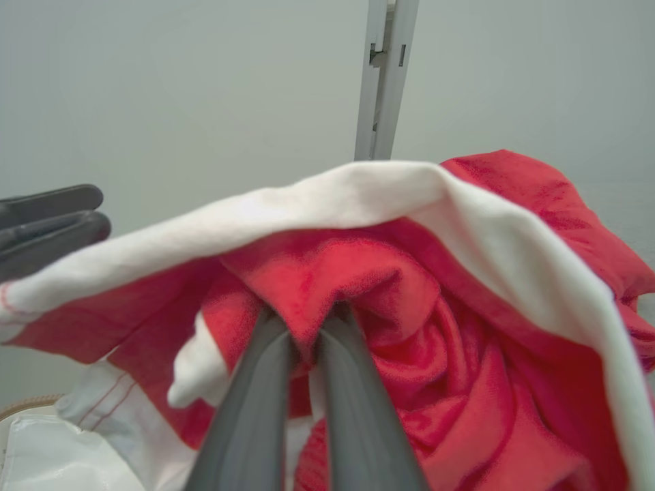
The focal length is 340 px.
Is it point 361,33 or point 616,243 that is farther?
point 361,33

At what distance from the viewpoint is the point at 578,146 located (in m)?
0.776

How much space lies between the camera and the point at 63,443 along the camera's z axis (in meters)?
0.400

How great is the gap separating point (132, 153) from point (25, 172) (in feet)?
0.726

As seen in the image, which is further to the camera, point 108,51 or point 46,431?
point 108,51

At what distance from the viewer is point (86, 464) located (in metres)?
0.409

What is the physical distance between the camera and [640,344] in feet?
0.750

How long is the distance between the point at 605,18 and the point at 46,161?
1078 millimetres

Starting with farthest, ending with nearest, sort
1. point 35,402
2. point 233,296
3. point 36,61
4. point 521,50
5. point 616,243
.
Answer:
point 521,50, point 36,61, point 35,402, point 616,243, point 233,296

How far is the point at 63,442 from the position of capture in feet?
1.313

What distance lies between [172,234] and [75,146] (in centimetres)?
68.8

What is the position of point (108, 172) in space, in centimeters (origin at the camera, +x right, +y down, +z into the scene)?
(-43.7, -14.6, 62.4)

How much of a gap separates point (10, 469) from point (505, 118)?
995mm

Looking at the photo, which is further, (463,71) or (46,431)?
(463,71)

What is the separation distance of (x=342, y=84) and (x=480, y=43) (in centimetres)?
25.4

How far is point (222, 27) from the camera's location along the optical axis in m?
0.525

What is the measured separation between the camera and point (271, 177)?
0.694 m

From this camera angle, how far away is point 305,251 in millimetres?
94

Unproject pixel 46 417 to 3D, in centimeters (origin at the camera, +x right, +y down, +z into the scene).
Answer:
(-36.2, 22.2, 38.8)

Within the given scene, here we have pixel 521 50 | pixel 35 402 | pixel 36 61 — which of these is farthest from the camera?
pixel 521 50

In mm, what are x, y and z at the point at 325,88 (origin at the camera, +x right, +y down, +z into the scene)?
(-5, -288, 614)

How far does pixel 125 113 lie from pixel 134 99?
1.23 inches

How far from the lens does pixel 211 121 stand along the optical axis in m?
0.607
